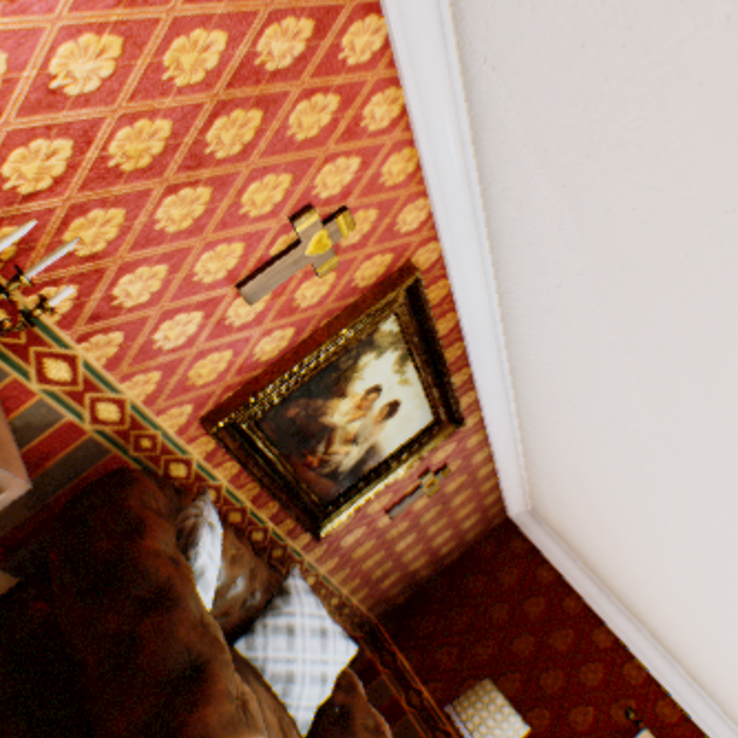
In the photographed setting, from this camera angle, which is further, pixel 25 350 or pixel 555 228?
pixel 555 228

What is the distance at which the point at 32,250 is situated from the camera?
238 cm

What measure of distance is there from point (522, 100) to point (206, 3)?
1.24 m

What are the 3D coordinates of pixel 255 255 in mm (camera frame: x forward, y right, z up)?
(3077, -517, 517)

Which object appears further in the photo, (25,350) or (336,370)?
(336,370)

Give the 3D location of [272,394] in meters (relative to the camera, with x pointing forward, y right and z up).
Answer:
(3.80, -0.53, -0.12)

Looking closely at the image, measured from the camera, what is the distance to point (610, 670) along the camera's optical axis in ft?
23.4

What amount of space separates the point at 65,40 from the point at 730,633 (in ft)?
17.0

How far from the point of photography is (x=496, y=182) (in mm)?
3336

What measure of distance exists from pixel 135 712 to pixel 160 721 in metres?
0.09

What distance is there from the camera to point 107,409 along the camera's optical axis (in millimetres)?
3171

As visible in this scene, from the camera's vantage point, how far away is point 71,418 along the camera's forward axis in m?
3.07

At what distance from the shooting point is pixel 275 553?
5.23m

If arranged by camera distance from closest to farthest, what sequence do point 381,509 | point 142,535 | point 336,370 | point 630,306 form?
point 142,535 → point 630,306 → point 336,370 → point 381,509

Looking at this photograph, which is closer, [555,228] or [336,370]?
[555,228]

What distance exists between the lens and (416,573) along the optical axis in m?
7.46

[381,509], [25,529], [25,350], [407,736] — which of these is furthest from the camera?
[407,736]

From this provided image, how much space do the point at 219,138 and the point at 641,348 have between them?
6.75ft

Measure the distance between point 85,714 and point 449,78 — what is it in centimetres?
282

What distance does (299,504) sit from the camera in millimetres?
4837

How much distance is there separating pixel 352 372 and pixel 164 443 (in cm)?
117

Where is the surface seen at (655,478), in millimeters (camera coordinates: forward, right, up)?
(4280, 1563, -577)

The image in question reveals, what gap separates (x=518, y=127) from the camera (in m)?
2.85
